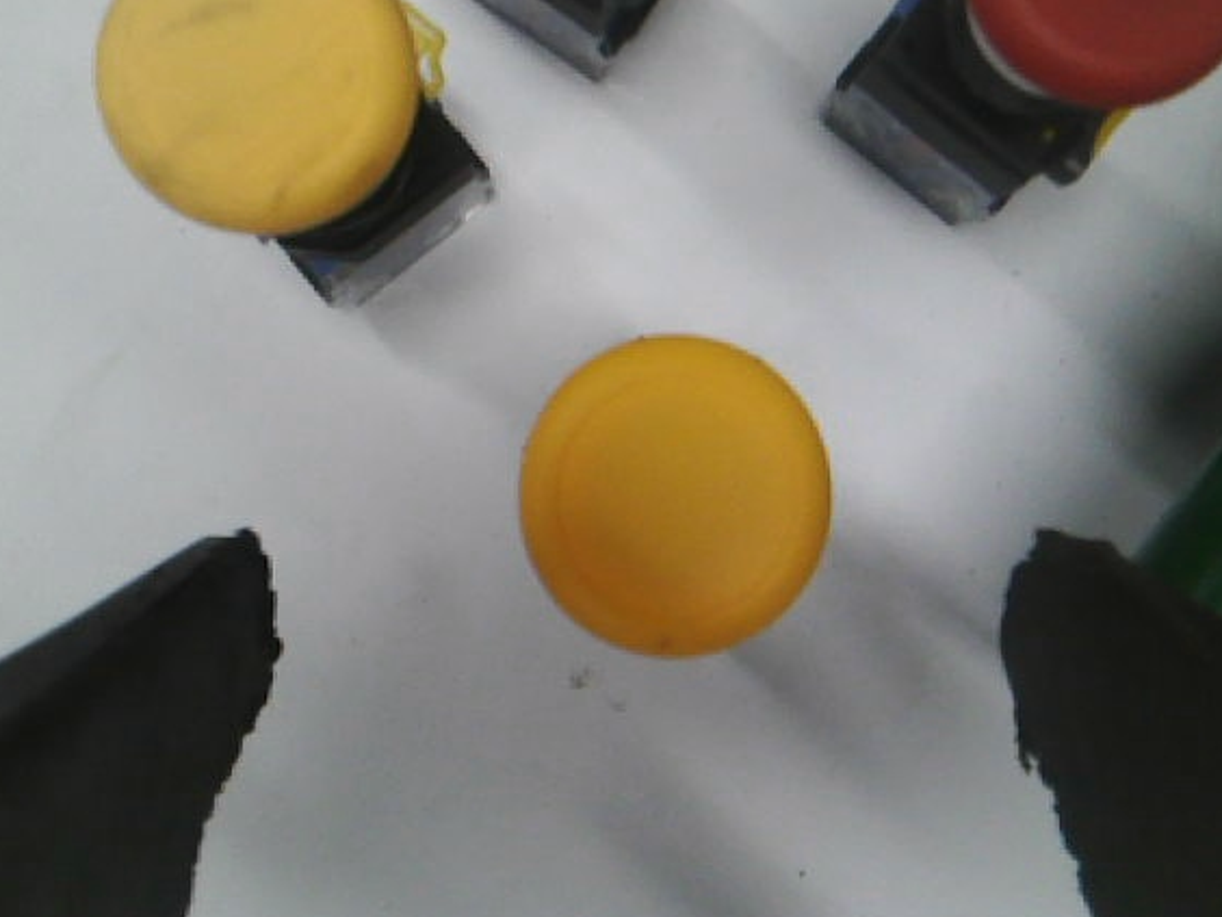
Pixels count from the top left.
Q1. To grasp the yellow button at [674, 488], what opening width is needed? Reply in plain English.
A1. It measures about 0.037m.

Q2. Range to the yellow button at [674, 488]? Reply in plain English.
A2. About 0.126m from the camera.

